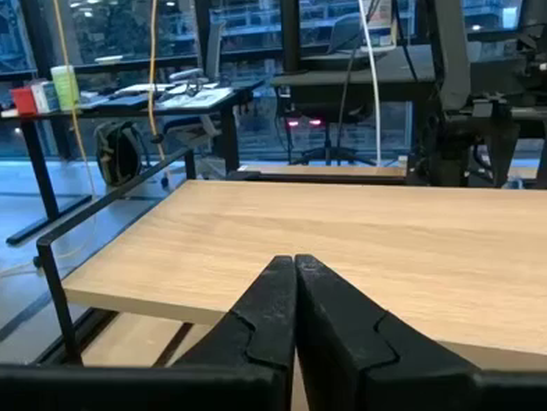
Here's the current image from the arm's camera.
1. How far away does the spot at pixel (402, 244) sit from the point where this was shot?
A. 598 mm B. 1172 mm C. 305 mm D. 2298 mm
C
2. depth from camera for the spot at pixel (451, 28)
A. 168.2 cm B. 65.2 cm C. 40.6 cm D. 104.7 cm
B
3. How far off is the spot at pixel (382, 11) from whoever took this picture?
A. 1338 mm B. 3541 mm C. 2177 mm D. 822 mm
A
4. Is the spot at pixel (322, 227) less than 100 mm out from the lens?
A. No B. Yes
A
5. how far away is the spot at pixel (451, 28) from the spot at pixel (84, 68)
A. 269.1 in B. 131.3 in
B
